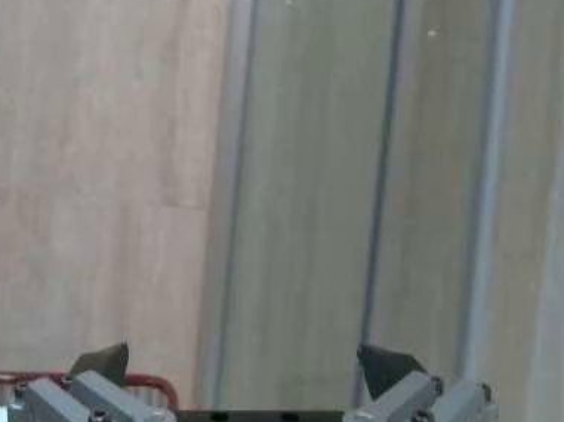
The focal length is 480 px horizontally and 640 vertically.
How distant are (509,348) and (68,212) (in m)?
0.995

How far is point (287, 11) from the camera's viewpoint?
82.8cm

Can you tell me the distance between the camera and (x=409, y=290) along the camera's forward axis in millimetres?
1024

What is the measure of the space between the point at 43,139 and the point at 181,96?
0.216m

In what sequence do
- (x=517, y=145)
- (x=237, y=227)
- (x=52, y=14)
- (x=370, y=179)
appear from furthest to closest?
(x=517, y=145) → (x=370, y=179) → (x=237, y=227) → (x=52, y=14)

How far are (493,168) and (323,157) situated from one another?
45.4 cm

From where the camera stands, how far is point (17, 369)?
67.4cm

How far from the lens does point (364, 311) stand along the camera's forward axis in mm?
972

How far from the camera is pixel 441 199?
1.048 m

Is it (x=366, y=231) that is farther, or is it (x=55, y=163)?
(x=366, y=231)

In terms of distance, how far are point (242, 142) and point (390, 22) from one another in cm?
36.9

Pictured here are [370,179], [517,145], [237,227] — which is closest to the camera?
[237,227]

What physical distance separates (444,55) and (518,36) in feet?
0.706

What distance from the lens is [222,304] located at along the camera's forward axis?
2.518 ft

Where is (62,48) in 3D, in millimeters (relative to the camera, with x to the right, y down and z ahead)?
(-322, -180, 674)

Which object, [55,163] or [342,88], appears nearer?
[55,163]

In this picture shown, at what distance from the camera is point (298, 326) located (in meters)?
0.890

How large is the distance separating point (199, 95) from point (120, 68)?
0.128 m

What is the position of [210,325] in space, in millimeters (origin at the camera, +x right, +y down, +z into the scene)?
(-114, 136, 766)

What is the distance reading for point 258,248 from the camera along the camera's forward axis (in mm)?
832

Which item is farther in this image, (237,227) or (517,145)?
(517,145)

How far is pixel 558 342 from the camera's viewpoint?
1161 millimetres

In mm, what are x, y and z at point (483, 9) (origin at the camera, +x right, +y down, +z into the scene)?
(417, -317, 1065)
